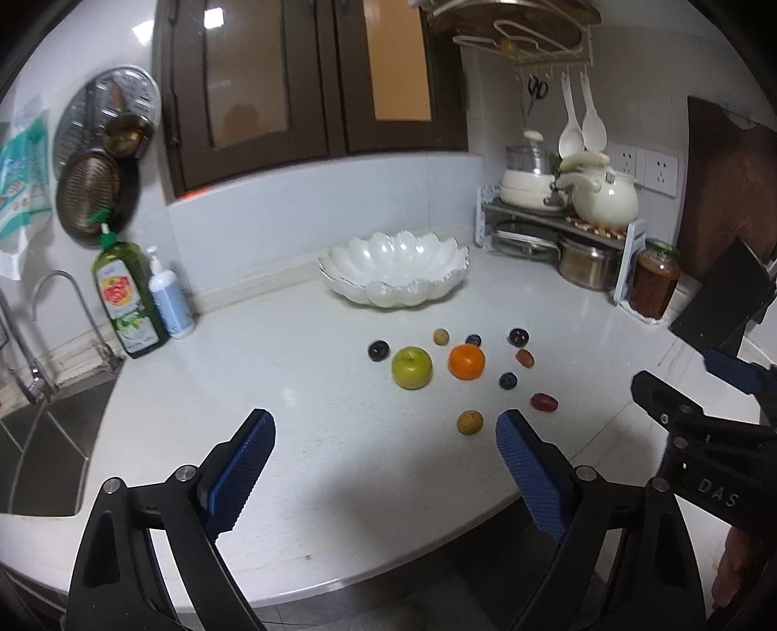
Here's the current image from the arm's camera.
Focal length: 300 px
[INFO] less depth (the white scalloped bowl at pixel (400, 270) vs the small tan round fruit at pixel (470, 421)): the small tan round fruit
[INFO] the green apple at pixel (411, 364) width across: 4.7 centimeters
